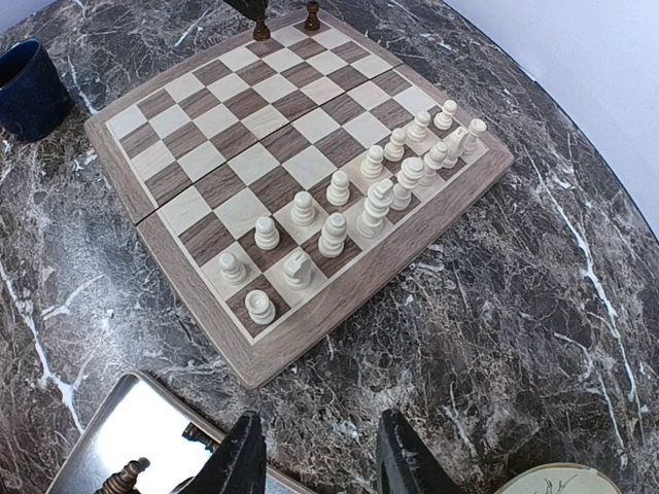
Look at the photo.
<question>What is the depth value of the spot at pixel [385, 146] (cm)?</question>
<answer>Approximately 26.2 centimeters.</answer>
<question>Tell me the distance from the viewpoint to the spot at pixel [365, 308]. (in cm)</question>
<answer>Approximately 24.8 centimeters.</answer>
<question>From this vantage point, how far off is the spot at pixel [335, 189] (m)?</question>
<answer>0.240 meters, roughly.</answer>
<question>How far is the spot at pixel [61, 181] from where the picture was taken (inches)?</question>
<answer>I'd estimate 10.8 inches.</answer>
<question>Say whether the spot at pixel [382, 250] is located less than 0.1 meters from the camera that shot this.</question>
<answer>No.</answer>
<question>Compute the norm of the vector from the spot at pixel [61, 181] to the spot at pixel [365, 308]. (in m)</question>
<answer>Roughly 0.302 meters.</answer>
